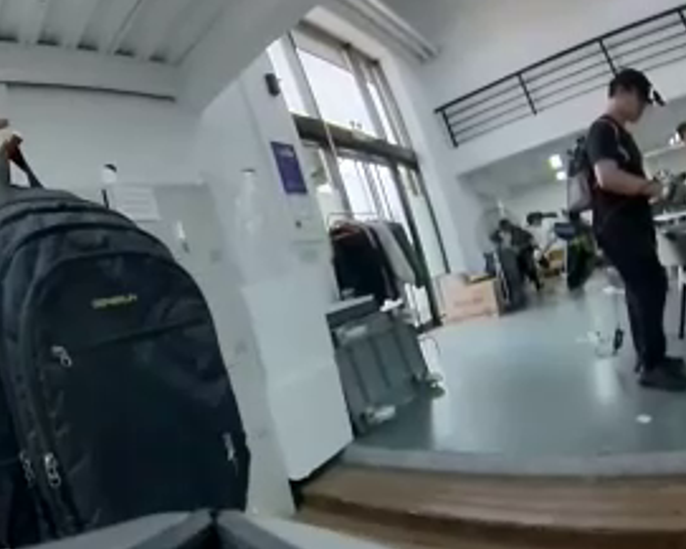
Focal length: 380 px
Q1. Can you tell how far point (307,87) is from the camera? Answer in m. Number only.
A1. 4.342

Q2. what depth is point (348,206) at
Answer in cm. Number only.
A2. 440.8

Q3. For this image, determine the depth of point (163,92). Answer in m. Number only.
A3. 2.151

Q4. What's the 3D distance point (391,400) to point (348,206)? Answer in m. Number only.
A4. 2.412

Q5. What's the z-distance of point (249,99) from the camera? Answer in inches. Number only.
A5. 117.4

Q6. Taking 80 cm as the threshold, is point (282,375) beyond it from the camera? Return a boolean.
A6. true

